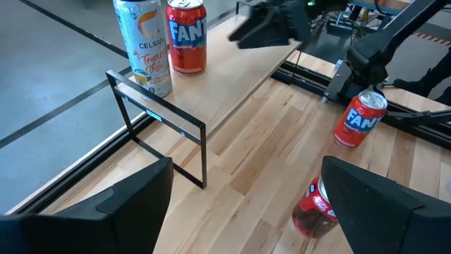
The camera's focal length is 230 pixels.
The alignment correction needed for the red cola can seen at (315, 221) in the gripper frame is 123 mm right and 194 mm down.
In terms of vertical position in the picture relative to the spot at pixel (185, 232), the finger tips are further up.
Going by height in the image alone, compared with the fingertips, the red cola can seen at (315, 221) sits lower.
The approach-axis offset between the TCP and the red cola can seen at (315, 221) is 180 mm.
